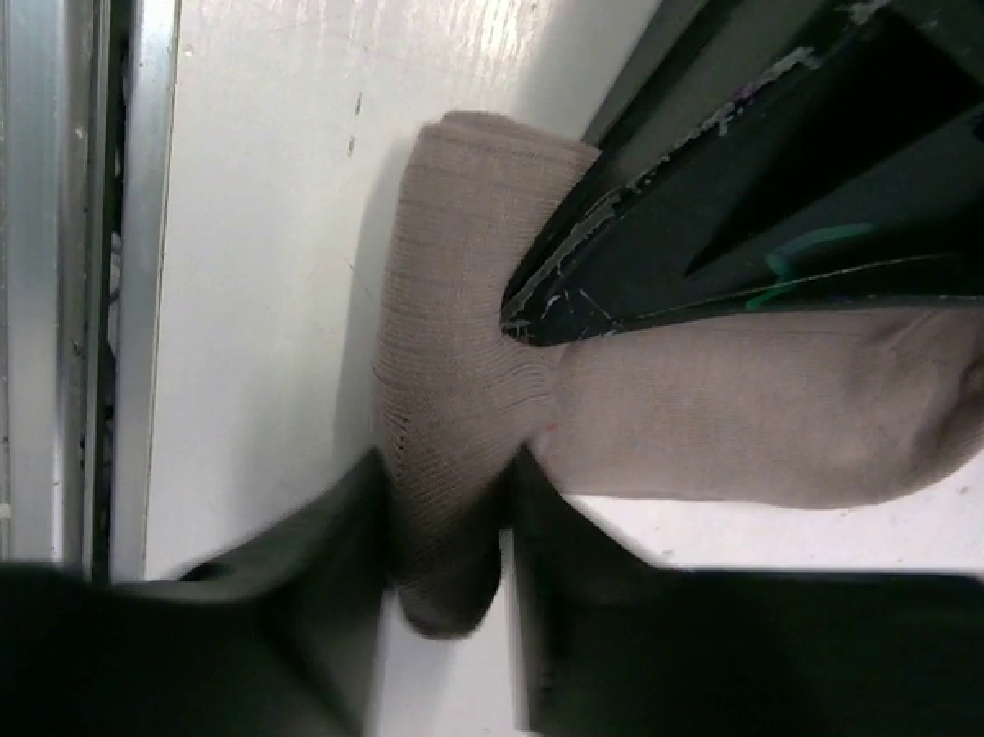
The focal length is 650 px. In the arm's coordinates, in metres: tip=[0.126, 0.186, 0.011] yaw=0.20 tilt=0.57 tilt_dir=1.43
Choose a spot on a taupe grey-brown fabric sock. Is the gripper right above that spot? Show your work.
Taupe grey-brown fabric sock: at (791, 410)
Where the gripper would land: (451, 455)
Error right in the picture ≈ 0.088 m
Error up in the picture ≈ 0.003 m
Picture right, in the arm's axes = (cos(yaw), sin(yaw)) = (cos(0.20), sin(0.20)) = (0.980, 0.199)
Picture up, in the arm's axes = (-sin(yaw), cos(yaw)) = (-0.199, 0.980)
Move = error right × picture right + error up × picture up = 0.088 × (0.980, 0.199) + 0.003 × (-0.199, 0.980) = (0.086, 0.020) m
Goal = tip + move = (0.126, 0.186) + (0.086, 0.020) = (0.212, 0.206) m
Length of the move = √(0.086² + 0.020²) = 0.088 m
Lined up (within 0.02 m)? 0.088 ≥ 0.02, so no
